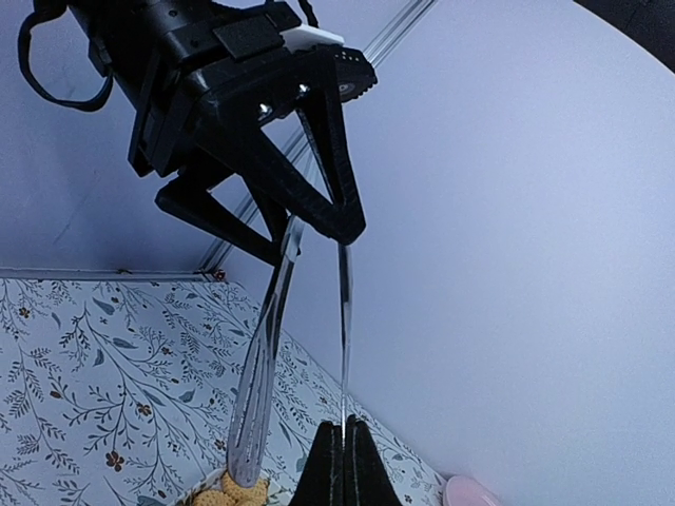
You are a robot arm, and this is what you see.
Tell me the distance between the camera and the spot at pixel (x=330, y=355). Measure in cm.

Approximately 65.6 cm.

So how far away from us is the spot at pixel (x=592, y=141) in this picture in cm?

Approximately 52.4 cm.

between the spot at pixel (x=421, y=198) and the spot at pixel (x=273, y=175) which is further from camera

The spot at pixel (x=421, y=198).

What's the depth of the spot at pixel (x=189, y=343) in this frame in cm?

Approximately 44.8 cm.

